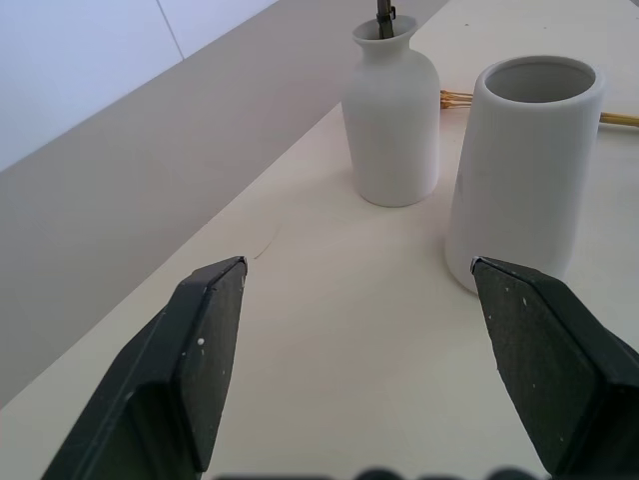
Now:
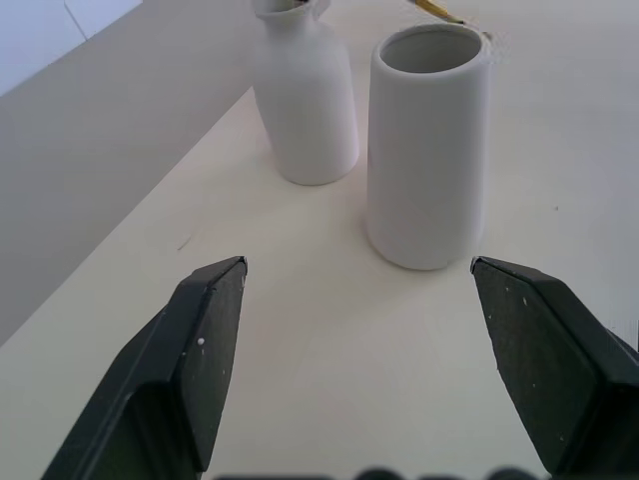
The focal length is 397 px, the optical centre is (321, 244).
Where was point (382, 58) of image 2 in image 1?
[487, 85]
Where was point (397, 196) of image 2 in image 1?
[485, 224]
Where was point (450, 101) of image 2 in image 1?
[554, 132]
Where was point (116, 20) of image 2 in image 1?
[211, 43]
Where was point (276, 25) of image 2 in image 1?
[372, 51]
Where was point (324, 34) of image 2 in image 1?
[419, 62]
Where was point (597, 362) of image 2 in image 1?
on the gripper
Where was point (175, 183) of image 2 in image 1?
[256, 194]
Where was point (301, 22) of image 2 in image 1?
[397, 50]
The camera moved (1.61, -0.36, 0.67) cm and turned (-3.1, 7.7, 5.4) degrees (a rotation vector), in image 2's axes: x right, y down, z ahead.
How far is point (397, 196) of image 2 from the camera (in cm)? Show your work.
In image 1: (485, 224)
Lens distortion: small
Corrected for the turn = (485, 224) rotated by (3.1, -7.7, -5.4) degrees = (423, 191)
Shift in x = 423 - 397 = 26 px
Pixels from centre = 423 - 321 = 102 px
Depth = (focal length * move right - pixels from centre * move ahead) / shift = (397 * 1.61 - 102 * 0.67) / 26 = (639.17 - 68.34) / 26 = 570.83 / 26 = 22.0 cm
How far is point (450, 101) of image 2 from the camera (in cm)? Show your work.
In image 1: (554, 132)
Lens distortion: small
Corrected for the turn = (554, 132) rotated by (3.1, -7.7, -5.4) degrees = (479, 98)
Shift in x = 479 - 450 = 29 px
Pixels from centre = 479 - 321 = 158 px
Depth = (focal length * move right - pixels from centre * move ahead) / shift = (397 * 1.61 - 158 * 0.67) / 29 = (639.17 - 105.86) / 29 = 533.31 / 29 = 18.4 cm
